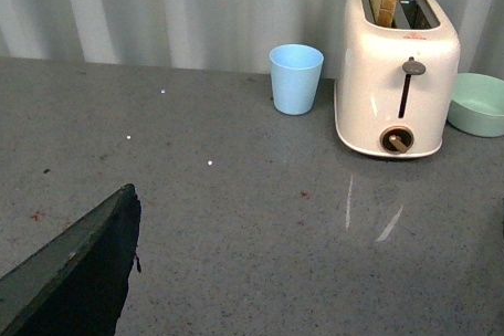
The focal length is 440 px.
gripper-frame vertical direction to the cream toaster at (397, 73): Down.
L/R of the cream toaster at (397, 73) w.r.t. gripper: Right.
